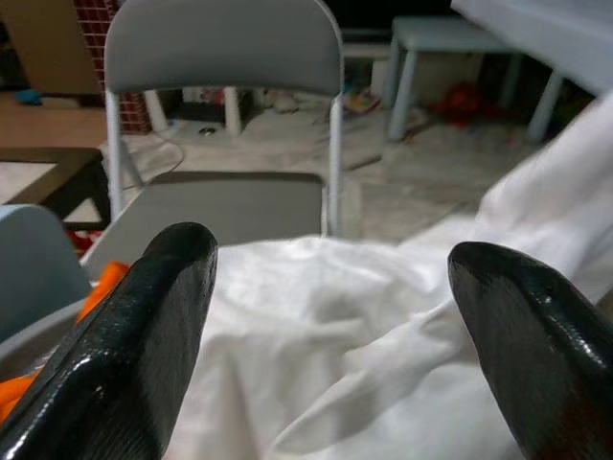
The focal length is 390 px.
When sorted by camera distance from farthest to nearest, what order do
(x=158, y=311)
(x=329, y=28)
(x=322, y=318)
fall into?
(x=329, y=28)
(x=322, y=318)
(x=158, y=311)

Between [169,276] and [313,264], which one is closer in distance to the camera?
[169,276]

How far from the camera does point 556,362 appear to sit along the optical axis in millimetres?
62

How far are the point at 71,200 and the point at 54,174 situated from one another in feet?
0.205

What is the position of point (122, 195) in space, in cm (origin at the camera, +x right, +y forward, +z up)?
(-36.0, 73.5, 7.1)

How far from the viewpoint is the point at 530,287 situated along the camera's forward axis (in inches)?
2.76

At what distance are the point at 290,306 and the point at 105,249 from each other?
1.767ft

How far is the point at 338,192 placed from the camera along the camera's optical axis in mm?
734

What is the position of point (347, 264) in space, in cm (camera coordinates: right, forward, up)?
(2.2, 22.5, -1.8)

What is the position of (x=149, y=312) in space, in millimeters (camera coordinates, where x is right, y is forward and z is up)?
(-26, 63, -13)

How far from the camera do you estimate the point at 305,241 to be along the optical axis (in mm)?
252

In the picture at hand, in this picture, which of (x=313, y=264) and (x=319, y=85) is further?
(x=319, y=85)

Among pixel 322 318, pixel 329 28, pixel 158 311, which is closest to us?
pixel 158 311

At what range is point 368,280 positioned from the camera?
0.215 metres

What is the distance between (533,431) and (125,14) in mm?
831

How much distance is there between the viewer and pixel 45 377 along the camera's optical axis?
0.056 meters

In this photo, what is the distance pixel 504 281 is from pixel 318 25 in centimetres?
69.9

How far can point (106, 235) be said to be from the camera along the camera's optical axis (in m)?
0.656

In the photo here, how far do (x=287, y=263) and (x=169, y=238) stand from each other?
0.147 meters

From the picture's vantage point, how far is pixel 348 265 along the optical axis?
0.224 m

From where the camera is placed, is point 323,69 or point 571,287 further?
point 323,69

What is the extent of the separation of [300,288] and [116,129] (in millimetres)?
663

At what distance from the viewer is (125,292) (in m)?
0.065
